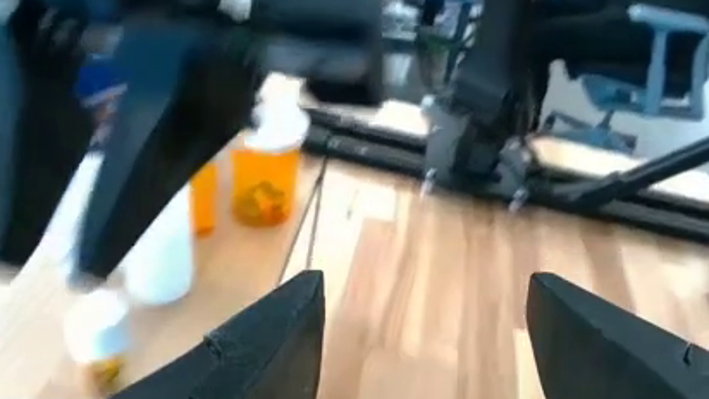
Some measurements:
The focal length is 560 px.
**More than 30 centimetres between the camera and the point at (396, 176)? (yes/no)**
Yes

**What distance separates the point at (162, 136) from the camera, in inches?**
7 inches

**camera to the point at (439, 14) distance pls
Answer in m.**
2.79 metres

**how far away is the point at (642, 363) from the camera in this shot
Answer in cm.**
7 centimetres

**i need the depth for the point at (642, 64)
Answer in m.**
1.79 metres

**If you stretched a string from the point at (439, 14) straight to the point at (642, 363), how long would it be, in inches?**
115 inches

